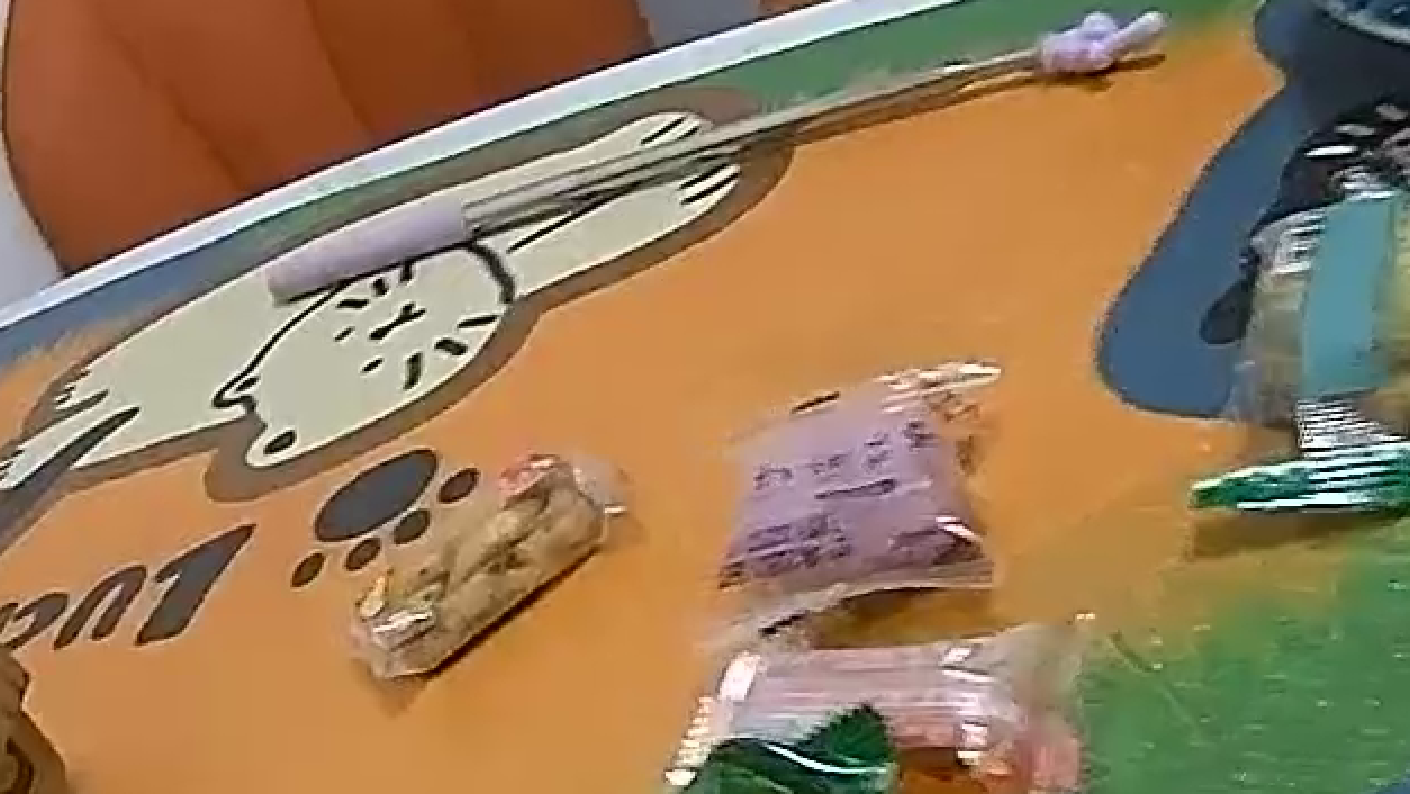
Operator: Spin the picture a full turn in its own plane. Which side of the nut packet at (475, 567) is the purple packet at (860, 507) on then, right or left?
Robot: Right.
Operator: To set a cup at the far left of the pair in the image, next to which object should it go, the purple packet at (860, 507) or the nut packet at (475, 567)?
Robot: The nut packet.
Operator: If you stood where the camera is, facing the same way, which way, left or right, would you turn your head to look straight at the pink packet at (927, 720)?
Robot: Right.
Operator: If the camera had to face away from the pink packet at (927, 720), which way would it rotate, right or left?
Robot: Left.
